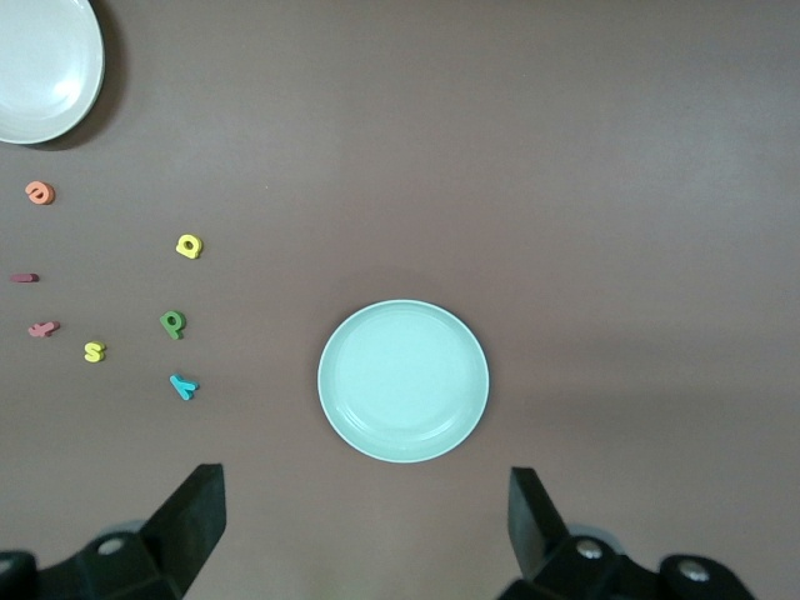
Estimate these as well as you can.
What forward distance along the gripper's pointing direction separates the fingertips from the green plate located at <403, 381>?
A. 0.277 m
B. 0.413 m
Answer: B. 0.413 m
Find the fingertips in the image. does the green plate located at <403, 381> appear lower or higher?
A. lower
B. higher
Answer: B. higher
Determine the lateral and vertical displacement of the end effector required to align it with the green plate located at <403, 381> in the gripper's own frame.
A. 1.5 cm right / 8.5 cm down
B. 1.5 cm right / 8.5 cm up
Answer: A. 1.5 cm right / 8.5 cm down
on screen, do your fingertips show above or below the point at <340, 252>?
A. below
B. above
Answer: A. below
